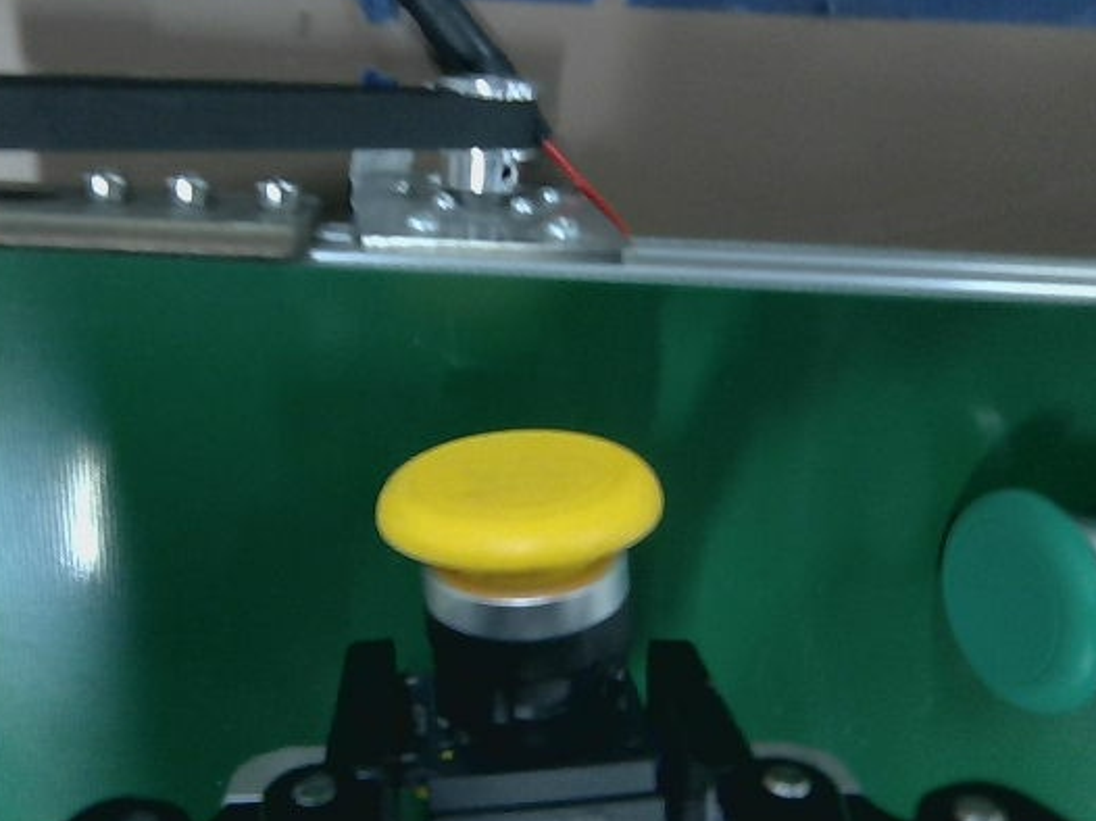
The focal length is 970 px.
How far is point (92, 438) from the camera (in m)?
0.169
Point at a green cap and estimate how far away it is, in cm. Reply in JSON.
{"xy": [1024, 571], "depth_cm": 17.8}
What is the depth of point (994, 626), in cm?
18.4
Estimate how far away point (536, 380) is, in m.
0.170
